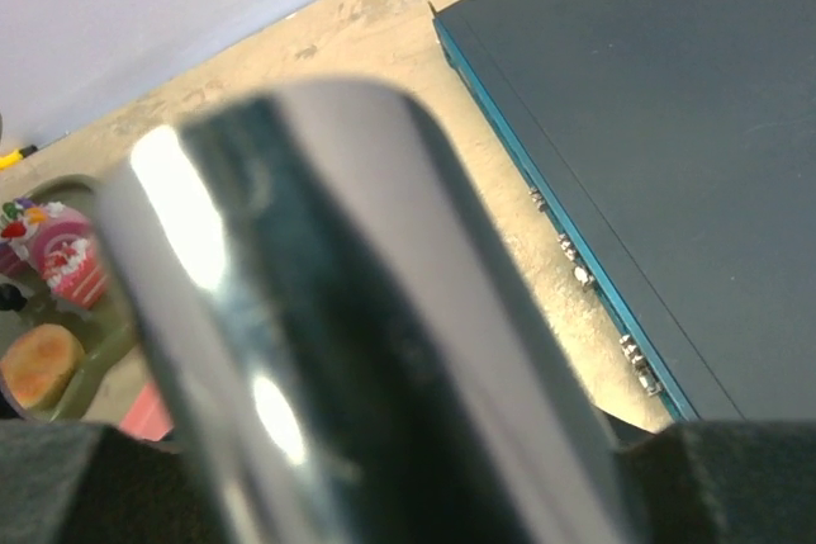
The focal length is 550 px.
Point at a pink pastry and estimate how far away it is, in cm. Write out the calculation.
Pixel: (72, 273)
Edges: (63, 243), (84, 307)
Apparent span = √((84 - 63)² + (307 - 243)²) = 67 px
Actual span ≈ 5.5 cm
Depth = focal length × actual span / apparent span = 550 × 5.5 / 67 = 45.1 cm
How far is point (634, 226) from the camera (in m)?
0.294
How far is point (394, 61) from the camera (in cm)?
47.9
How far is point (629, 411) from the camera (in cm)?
29.2
